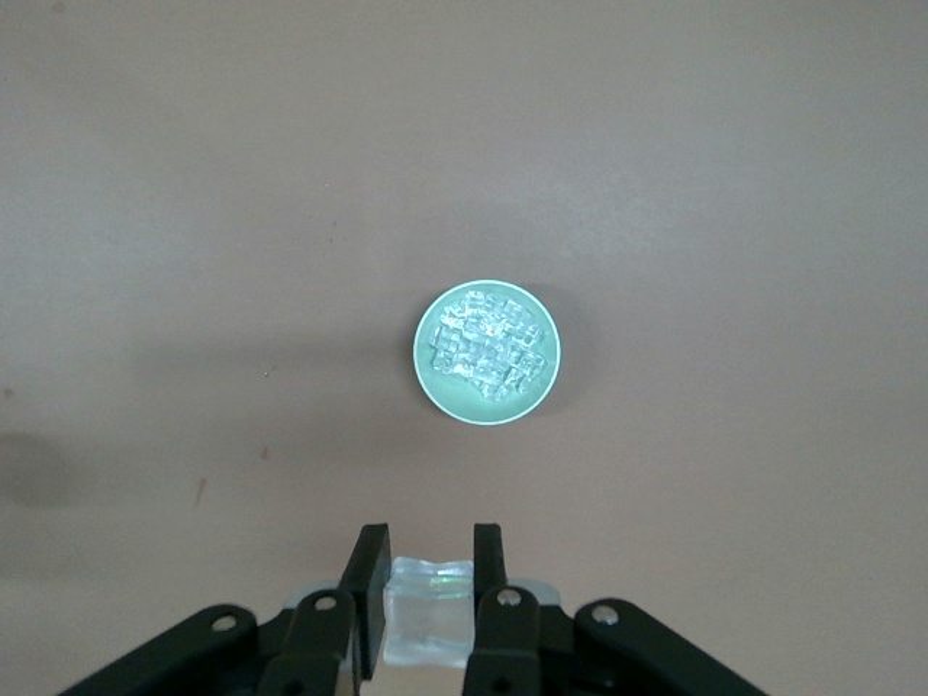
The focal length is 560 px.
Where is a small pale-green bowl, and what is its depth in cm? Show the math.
Pixel: (453, 392)
Opposite edges: (413, 352), (560, 352)
Apparent span = 560 − 413 = 147 px
Actual span ≈ 13.8 cm
Distance from the camera = focal length × actual span ÷ apparent span = 560 × 13.8 ÷ 147 = 52.6 cm
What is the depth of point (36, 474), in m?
0.604
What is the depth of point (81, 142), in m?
0.551
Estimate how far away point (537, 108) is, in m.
0.531
